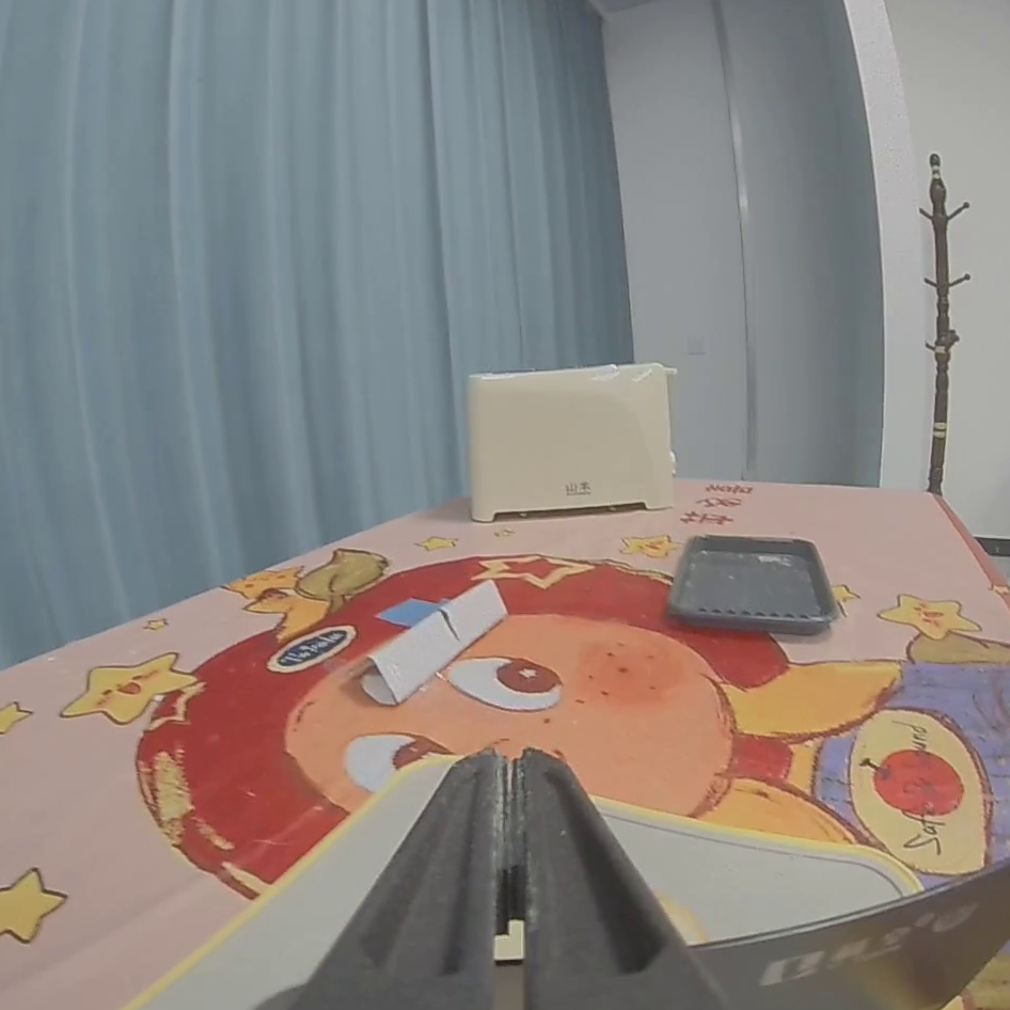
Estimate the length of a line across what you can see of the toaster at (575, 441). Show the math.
Actual size ≈ 21.4 cm
Opposite edges: (469, 448), (669, 435)
Size in pixels = √((669 - 469)² + (448 - 435)²) = 200 px
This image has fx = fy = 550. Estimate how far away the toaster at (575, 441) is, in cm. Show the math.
Distance = focal length × actual size / size in pixels = 550 × 21.4 / 200 = 58.9 cm
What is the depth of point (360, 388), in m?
1.21
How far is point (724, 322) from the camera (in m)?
2.65
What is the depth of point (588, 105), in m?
2.37
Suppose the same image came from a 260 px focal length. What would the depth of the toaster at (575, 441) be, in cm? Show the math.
Distance = focal length × actual size / size in pixels = 260 × 21.4 / 200 = 27.8 cm
